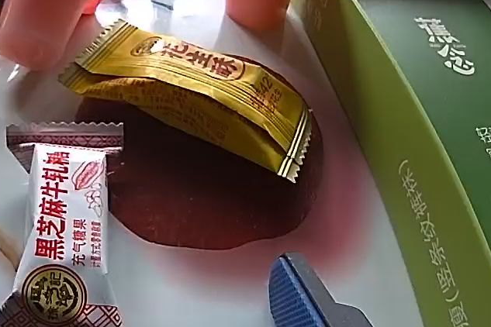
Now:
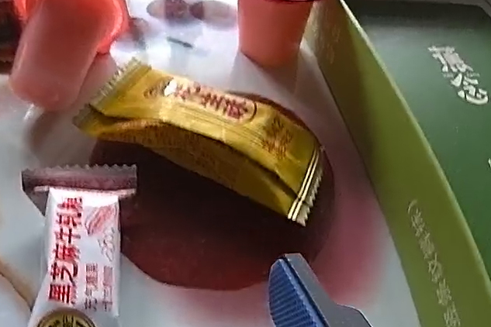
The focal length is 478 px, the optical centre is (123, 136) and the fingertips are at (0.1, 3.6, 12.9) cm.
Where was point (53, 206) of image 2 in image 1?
[38, 161]
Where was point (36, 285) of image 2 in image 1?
[21, 243]
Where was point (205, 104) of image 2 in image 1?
[193, 62]
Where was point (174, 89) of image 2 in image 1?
[161, 47]
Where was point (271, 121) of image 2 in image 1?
[259, 79]
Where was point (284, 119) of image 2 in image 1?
[272, 79]
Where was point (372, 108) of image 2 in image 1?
[362, 73]
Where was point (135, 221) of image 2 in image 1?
[121, 178]
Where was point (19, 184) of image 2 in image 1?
[3, 141]
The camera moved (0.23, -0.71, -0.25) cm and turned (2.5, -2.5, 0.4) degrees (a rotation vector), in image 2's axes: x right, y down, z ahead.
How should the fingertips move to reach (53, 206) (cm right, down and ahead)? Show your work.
Match in image 1: (38, 161)
Lens distortion: small
With the camera's turn undone = (38, 161) rotated by (-2.5, 2.5, -0.4) degrees = (59, 182)
Shift in y = 182 - 206 = -24 px
Pixels from centre = 182 - 136 = 46 px
Depth = (focal length * move down - pixels from centre * move ahead) / shift = (478 * (-0.71) - 46 * (-0.25)) / (-24) = (-339.38 - (-11.5)) / (-24) = -327.88 / (-24) = 13.7 cm
Right of the camera = (x - centre x) * depth / focal length = (53 - 123) * 13.7 / 478 = -2.0 cm
Down from the camera = (y - centre y) * depth / focal length = (206 - 136) * 13.7 / 478 = 2.0 cm
From the fingertips = (right, down, depth) - fingertips = (-2.0, 2.0, 13.7) - (0.1, 3.6, 12.9) = (-2.1, -1.6, 0.8) cm
Between the fingers? maybe
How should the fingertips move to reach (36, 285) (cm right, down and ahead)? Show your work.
Match in image 1: (21, 243)
Lens distortion: too large to triangulate
Depth by eye: about 13.3 cm
Right of the camera: about -2.5 cm
Down from the camera: about 4.4 cm
From the fingertips = (right, down, depth) - fingertips = (-2.5, 4.4, 13.3) - (0.1, 3.6, 12.9) = (-2.6, 0.8, 0.4) cm
Between the fingers? maybe
